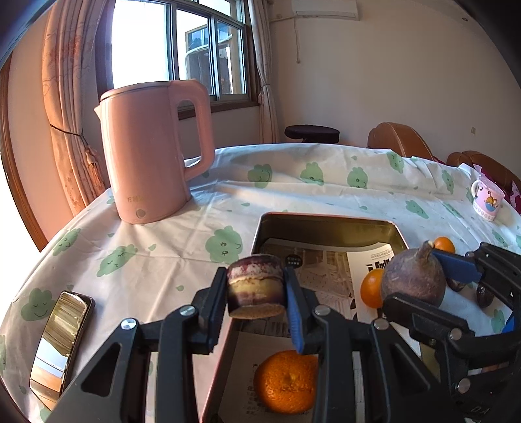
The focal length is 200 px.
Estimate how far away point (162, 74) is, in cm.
94.9
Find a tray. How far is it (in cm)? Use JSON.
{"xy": [325, 225], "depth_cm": 20.1}
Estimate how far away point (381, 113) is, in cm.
173.2
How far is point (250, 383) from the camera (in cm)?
10.6
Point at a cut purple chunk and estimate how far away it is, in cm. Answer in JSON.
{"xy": [255, 289], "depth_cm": 9.3}
